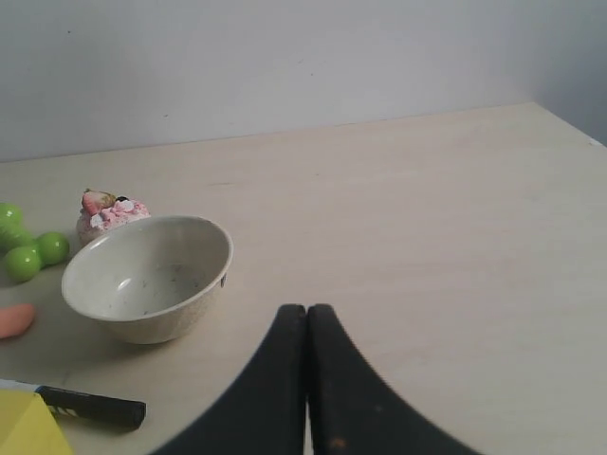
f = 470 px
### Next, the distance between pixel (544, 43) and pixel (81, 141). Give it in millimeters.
654

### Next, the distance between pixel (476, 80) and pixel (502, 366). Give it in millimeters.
469

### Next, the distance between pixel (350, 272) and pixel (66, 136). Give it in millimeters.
468

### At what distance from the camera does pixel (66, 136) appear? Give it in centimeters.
65.1

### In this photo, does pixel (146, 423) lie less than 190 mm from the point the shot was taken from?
no

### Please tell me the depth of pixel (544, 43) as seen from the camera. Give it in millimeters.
646

